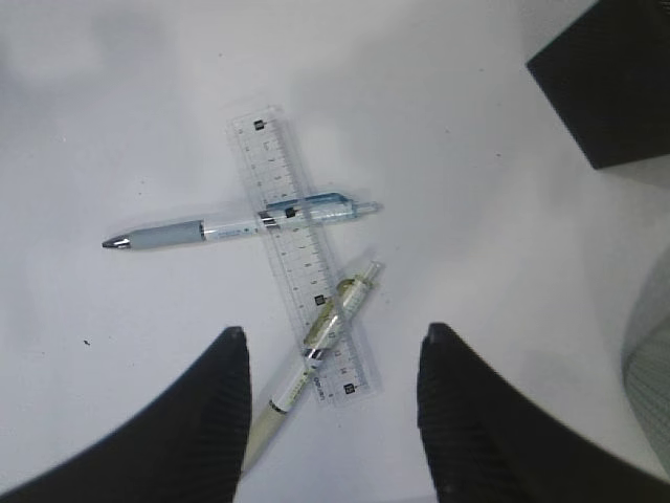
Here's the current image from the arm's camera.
depth of the ruler at pixel (298, 246): 0.289 metres
sensor-to-spot at (651, 346) distance: 0.274 metres
the spot at (264, 101) range from camera: 0.290 metres
estimated depth of the spot at (529, 194): 0.290 metres
distance camera to the spot at (504, 51): 0.290 metres
